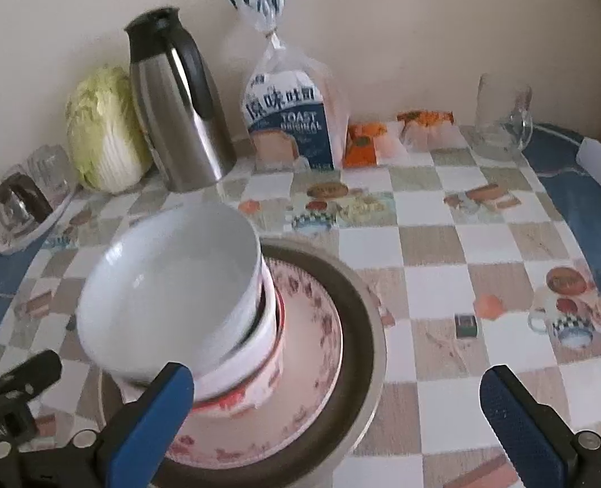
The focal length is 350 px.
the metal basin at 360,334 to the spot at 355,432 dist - 71 millimeters
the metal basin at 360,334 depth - 229 millimeters
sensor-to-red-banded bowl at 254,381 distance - 175 millimeters
